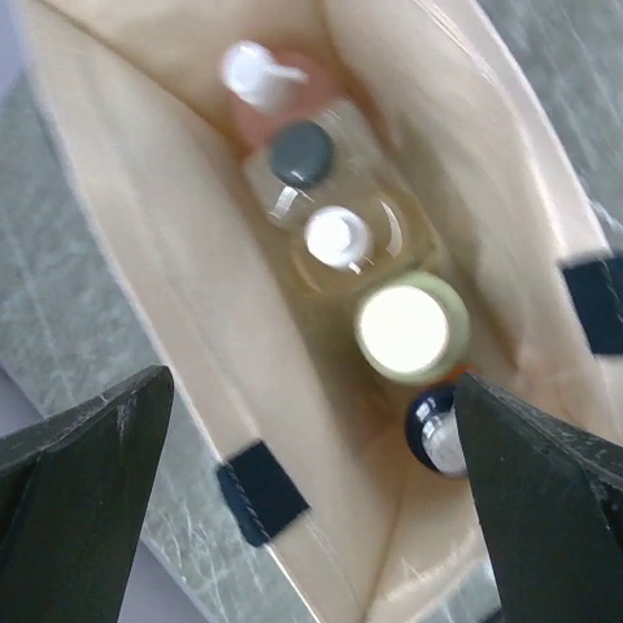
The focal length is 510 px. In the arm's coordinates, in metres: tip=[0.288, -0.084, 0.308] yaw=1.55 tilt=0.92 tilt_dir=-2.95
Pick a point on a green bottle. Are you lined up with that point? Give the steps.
Green bottle: pixel (408, 325)
Spot straight below the gripper: (390, 353)
Offset right in the image ~ 0.010 m
Offset up in the image ~ 0.016 m
Image right, in the arm's axes = (cos(yaw), sin(yaw)) = (cos(1.55), sin(1.55)) = (0.021, 1.000)
Image up, in the arm's axes = (-sin(yaw), cos(yaw)) = (-1.000, 0.021)
Move = offset right * image right + offset up * image up = 0.010 * (0.021, 1.000) + 0.016 * (-1.000, 0.021) = (-0.016, 0.010) m
New position = tip + move = (0.288, -0.084) + (-0.016, 0.010) = (0.272, -0.074) m
Distance to move = sqrt((-0.016)**2 + 0.010**2) = 0.019 m
Lined up (within 0.02 m)? 0.019 < 0.02, so yes
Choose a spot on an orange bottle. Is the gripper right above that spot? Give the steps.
Orange bottle: pixel (435, 431)
Spot straight below the gripper: (390, 353)
Offset right in the image ~ 0.025 m
Offset up in the image ~ -0.038 m
Image right, in the arm's axes = (cos(yaw), sin(yaw)) = (cos(1.55), sin(1.55)) = (0.021, 1.000)
Image up, in the arm's axes = (-sin(yaw), cos(yaw)) = (-1.000, 0.021)
Move = offset right * image right + offset up * image up = 0.025 * (0.021, 1.000) + (-0.038) * (-1.000, 0.021) = (0.039, 0.024) m
New position = tip + move = (0.288, -0.084) + (0.039, 0.024) = (0.327, -0.060) m
Distance to move = sqrt(0.039**2 + 0.024**2) = 0.046 m
Lined up (within 0.02 m)? 0.046 >= 0.02, so no
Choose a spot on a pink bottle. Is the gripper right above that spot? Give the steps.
Pink bottle: pixel (260, 78)
Spot straight below the gripper: (390, 353)
Offset right in the image ~ -0.071 m
Offset up in the image ~ 0.159 m
Image right, in the arm's axes = (cos(yaw), sin(yaw)) = (cos(1.55), sin(1.55)) = (0.021, 1.000)
Image up, in the arm's axes = (-sin(yaw), cos(yaw)) = (-1.000, 0.021)
Move = offset right * image right + offset up * image up = -0.071 * (0.021, 1.000) + 0.159 * (-1.000, 0.021) = (-0.160, -0.068) m
New position = tip + move = (0.288, -0.084) + (-0.160, -0.068) = (0.128, -0.152) m
Distance to move = sqrt((-0.160)**2 + (-0.068)**2) = 0.174 m
Lined up (within 0.02 m)? 0.174 >= 0.02, so no
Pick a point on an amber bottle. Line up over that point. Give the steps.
Amber bottle: pixel (338, 238)
Spot straight below the gripper: (390, 353)
Offset right in the image ~ -0.021 m
Offset up in the image ~ 0.060 m
Image right, in the arm's axes = (cos(yaw), sin(yaw)) = (cos(1.55), sin(1.55)) = (0.021, 1.000)
Image up, in the arm's axes = (-sin(yaw), cos(yaw)) = (-1.000, 0.021)
Move = offset right * image right + offset up * image up = -0.021 * (0.021, 1.000) + 0.060 * (-1.000, 0.021) = (-0.060, -0.020) m
New position = tip + move = (0.288, -0.084) + (-0.060, -0.020) = (0.228, -0.104) m
Distance to move = sqrt((-0.060)**2 + (-0.020)**2) = 0.063 m
Lined up already (within 0.02 m)? 0.063 >= 0.02, so no
